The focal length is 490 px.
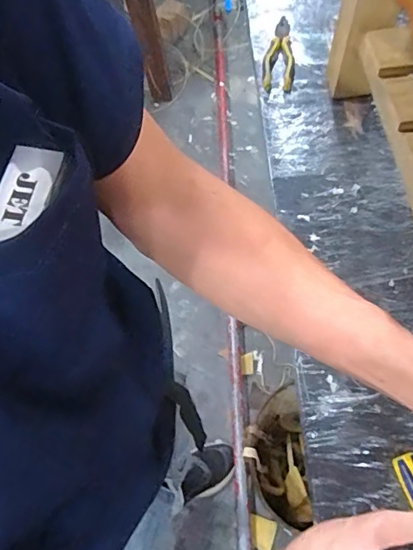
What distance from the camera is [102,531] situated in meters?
0.395

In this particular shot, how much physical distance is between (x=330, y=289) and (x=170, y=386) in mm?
216

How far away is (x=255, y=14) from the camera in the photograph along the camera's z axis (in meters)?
0.969

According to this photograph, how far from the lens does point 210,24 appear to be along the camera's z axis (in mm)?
2010

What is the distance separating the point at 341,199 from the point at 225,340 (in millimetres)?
764

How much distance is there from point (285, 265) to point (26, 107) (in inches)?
7.33

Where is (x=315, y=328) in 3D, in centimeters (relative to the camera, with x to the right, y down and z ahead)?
(7.5, 3.6, 32.9)

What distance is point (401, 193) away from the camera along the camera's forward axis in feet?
2.393

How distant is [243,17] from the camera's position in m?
1.911

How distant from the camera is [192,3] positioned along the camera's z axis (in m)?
2.087

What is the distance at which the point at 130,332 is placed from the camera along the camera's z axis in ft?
1.354

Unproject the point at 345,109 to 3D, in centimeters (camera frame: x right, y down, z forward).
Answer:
(24.1, -28.5, 82.7)

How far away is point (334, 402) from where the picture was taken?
1.974ft

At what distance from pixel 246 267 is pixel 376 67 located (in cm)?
49.6

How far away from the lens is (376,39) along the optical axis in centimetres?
67.9

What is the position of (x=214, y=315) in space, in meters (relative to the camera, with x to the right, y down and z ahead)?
(0.031, 0.118, 1.473)

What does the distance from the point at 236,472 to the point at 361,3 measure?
3.388 ft
